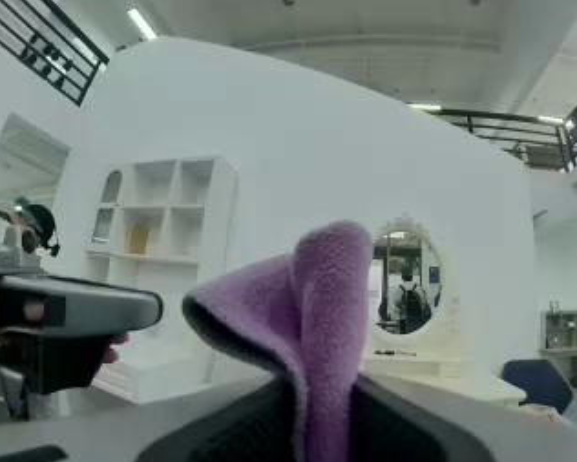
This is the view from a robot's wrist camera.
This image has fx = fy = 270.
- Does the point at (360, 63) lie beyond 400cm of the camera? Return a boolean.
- True
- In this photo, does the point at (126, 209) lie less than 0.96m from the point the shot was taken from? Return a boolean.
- False
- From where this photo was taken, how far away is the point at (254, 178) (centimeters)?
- 180cm or so.
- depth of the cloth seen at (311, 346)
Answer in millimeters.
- 95mm or so.
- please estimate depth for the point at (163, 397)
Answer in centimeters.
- 111cm from the camera.
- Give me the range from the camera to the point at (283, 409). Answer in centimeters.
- 9cm, roughly.
